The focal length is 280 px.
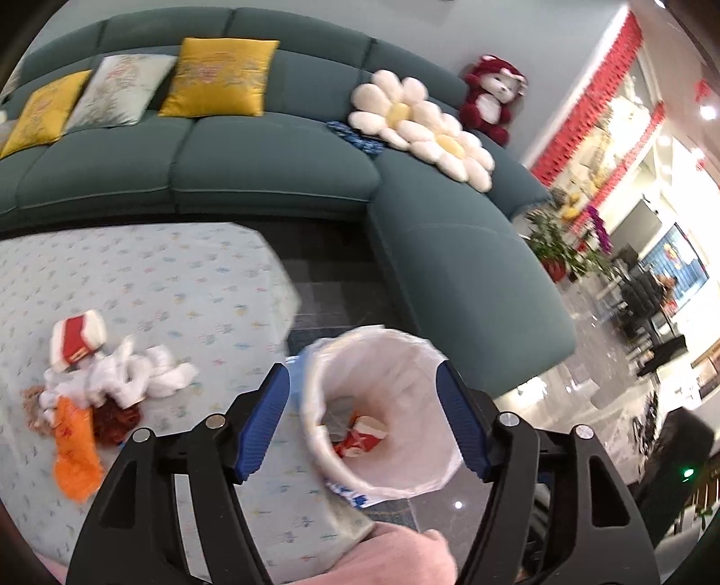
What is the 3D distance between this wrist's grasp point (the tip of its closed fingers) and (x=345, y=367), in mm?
331

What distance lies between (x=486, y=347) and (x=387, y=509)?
0.545 meters

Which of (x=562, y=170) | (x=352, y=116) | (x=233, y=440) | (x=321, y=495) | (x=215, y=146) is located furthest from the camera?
(x=562, y=170)

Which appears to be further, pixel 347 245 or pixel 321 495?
pixel 347 245

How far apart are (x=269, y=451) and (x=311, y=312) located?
690 mm

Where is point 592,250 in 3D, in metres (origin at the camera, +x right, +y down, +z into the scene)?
(2.244, -0.404, 1.962)

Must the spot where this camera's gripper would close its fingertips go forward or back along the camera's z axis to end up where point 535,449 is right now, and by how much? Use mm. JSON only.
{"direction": "back", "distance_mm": 72}

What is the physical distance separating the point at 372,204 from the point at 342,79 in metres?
0.742

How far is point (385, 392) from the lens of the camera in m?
0.497

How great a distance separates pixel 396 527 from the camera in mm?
290

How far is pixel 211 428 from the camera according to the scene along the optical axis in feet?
0.233

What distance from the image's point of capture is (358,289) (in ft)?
3.613

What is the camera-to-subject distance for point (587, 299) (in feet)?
8.532

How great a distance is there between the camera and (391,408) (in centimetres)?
49.8

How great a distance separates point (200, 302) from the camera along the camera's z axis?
35.5 cm

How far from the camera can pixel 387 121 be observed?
116.9cm

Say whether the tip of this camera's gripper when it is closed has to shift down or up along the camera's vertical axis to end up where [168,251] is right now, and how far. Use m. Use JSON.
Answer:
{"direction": "up", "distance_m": 0.102}

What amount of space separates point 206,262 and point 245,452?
40.4 cm

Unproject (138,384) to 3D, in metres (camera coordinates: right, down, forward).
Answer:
(-0.233, 0.097, 0.209)

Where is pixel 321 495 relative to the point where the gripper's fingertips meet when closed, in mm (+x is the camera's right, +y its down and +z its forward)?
(-47, 206, 132)

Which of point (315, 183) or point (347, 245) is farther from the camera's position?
point (347, 245)

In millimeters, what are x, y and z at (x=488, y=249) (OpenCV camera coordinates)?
(409, -139, 821)

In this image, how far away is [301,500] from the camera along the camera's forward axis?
0.249m

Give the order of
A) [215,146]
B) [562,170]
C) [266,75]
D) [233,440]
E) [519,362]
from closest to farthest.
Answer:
[233,440] → [519,362] → [215,146] → [266,75] → [562,170]

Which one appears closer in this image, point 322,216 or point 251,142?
point 251,142

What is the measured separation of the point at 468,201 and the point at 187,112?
1184 millimetres

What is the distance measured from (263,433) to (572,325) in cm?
117.2
